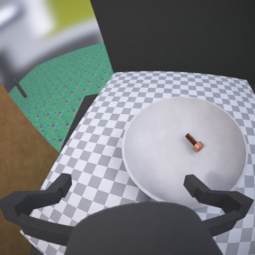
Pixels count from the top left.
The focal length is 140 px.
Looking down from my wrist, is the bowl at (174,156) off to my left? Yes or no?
no
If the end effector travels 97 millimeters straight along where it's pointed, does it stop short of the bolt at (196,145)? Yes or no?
no
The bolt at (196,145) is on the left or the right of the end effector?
right
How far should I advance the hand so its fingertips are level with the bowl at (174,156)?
2.8 inches
